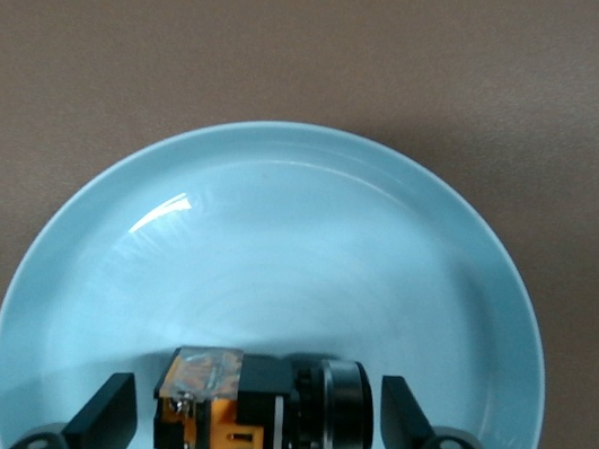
Give me the range from the camera to point [72, 131]. In millimetres, please. Use a full sentence. -> The distance between the lens and point [72, 131] is 152 millimetres.
Checking: how far is point [343, 427] from my camera right now? In millimetres, please. Use a full sentence. -> The depth of point [343, 427] is 131 millimetres.
What's the depth to point [273, 320]? In millimetres, please. Use a full sentence. -> The camera's distance to point [273, 320] comes out to 154 millimetres.
Say how far point [336, 9] is from point [340, 153]. In millimetres, please. Use a full sentence. -> Point [336, 9] and point [340, 153] are 52 millimetres apart.
please estimate depth for point [328, 132]
In millimetres, please. Use a full sentence. -> The depth of point [328, 132] is 140 millimetres.
